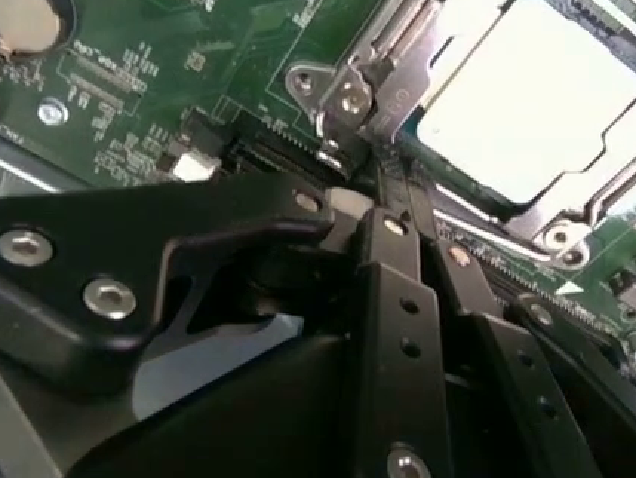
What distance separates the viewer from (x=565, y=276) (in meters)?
0.17

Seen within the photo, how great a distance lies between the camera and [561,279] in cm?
17.6

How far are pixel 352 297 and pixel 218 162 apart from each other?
0.07m

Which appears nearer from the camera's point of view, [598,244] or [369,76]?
[369,76]

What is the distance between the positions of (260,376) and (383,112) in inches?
3.40

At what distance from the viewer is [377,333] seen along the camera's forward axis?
0.270 feet

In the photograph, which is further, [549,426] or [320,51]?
[320,51]

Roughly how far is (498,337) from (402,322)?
0.02m

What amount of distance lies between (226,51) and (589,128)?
0.09m

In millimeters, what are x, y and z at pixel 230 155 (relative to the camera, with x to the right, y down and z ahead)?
(-22, -21, 147)

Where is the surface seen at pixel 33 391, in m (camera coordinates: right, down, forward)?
(-0.033, 0.018, 0.070)

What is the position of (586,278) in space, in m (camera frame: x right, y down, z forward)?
(0.082, 0.012, 0.175)

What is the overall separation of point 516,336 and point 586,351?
0.02 metres

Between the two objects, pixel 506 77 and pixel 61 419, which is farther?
pixel 506 77

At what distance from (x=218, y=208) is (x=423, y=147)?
0.233ft

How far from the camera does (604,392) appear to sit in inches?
3.90

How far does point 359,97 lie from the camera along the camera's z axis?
0.469 feet

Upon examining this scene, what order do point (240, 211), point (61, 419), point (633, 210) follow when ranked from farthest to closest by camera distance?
point (633, 210)
point (240, 211)
point (61, 419)

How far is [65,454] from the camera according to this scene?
6.6 cm

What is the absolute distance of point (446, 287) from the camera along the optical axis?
109 millimetres

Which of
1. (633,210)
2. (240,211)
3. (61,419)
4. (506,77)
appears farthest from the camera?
(633,210)

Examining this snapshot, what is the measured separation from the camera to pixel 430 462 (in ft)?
0.22

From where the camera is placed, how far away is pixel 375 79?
0.467ft
